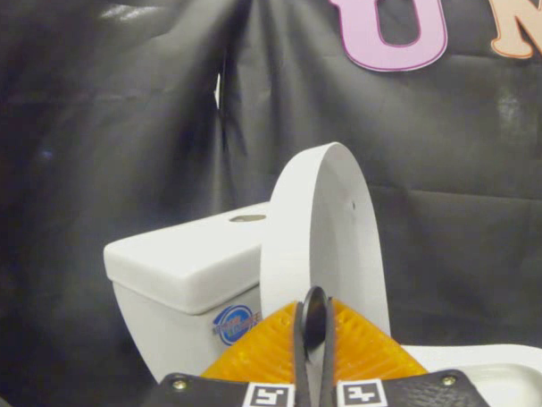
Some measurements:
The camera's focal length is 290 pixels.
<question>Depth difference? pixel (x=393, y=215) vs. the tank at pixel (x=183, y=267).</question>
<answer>Pixel (x=393, y=215) is farther by 0.231m.</answer>
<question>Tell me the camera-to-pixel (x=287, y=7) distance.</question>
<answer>0.381m or so.</answer>
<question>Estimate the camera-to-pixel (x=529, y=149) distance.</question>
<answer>0.242m, roughly.</answer>
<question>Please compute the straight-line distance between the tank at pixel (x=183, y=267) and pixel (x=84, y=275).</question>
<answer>approx 0.232m</answer>
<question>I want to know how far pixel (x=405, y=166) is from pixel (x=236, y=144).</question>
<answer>The distance is about 0.223m.</answer>
